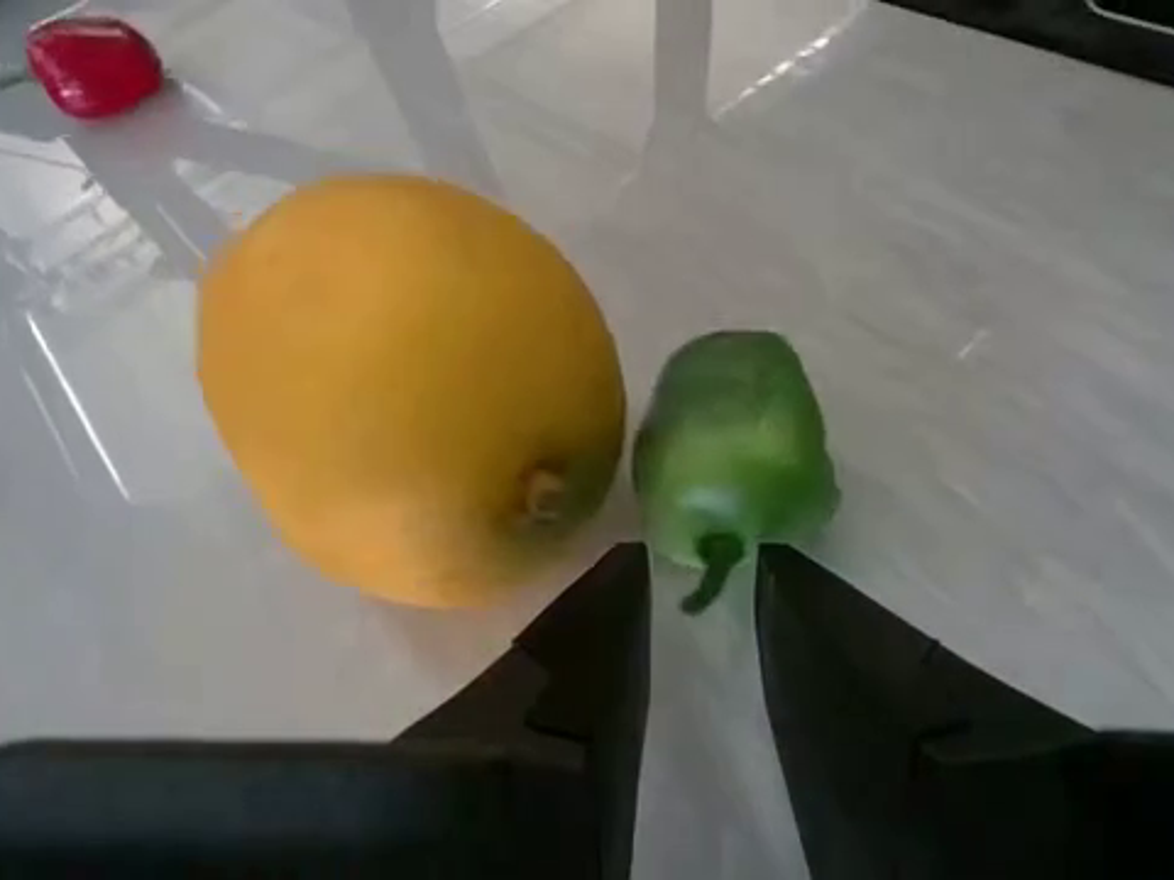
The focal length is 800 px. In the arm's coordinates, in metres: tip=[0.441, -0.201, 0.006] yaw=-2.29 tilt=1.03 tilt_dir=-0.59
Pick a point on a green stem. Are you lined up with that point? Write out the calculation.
Green stem: at (717, 548)
Going straight down, the gripper lands at: (711, 584)
Gap right in the image ~ 0.001 m
Gap up in the image ~ 0.003 m
Image right, in the arm's axes = (cos(yaw), sin(yaw)) = (cos(-2.29), sin(-2.29)) = (-0.659, -0.752)
Image up, in the arm's axes = (-sin(yaw), cos(yaw)) = (0.752, -0.659)
Move = gap right * image right + gap up * image up = 0.001 * (-0.659, -0.752) + 0.003 * (0.752, -0.659) = (0.002, -0.003) m
Target = tip + move = (0.441, -0.201) + (0.002, -0.003) = (0.443, -0.204) m
Distance to move = sqrt(0.002**2 + (-0.003)**2) = 0.004 m
Lined up (within 0.02 m)? 0.004 < 0.02, so yes
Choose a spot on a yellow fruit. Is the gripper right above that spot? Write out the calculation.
Yellow fruit: at (414, 377)
Going straight down, the gripper lands at: (711, 584)
Gap right in the image ~ -0.028 m
Gap up in the image ~ 0.010 m
Image right, in the arm's axes = (cos(yaw), sin(yaw)) = (cos(-2.29), sin(-2.29)) = (-0.659, -0.752)
Image up, in the arm's axes = (-sin(yaw), cos(yaw)) = (0.752, -0.659)
Move = gap right * image right + gap up * image up = -0.028 * (-0.659, -0.752) + 0.010 * (0.752, -0.659) = (0.026, 0.014) m
Target = tip + move = (0.441, -0.201) + (0.026, 0.014) = (0.467, -0.187) m
Distance to move = sqrt(0.026**2 + 0.014**2) = 0.030 m
Lined up (within 0.02 m)? 0.030 >= 0.02, so no
